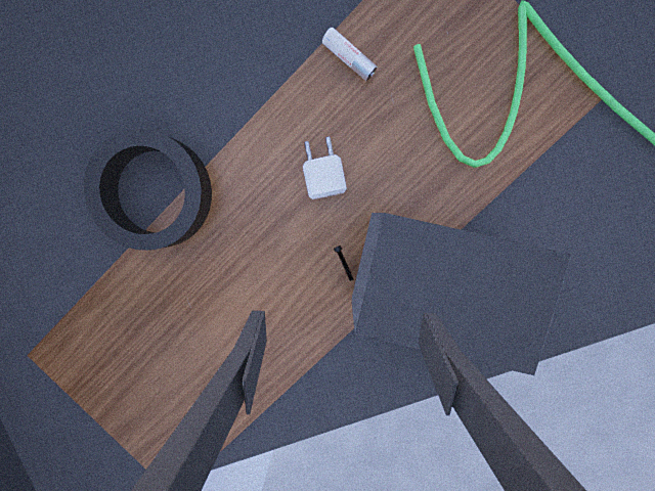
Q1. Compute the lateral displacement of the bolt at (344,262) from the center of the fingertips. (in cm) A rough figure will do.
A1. 1 centimetre to the right.

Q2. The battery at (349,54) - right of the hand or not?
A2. Yes.

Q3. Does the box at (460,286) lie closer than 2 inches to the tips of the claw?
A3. No.

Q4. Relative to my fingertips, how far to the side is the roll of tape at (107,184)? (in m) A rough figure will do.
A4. 0.20 metres to the left.

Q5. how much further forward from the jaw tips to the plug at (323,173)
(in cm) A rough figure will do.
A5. About 17 centimetres.

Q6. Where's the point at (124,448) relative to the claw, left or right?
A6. Left.

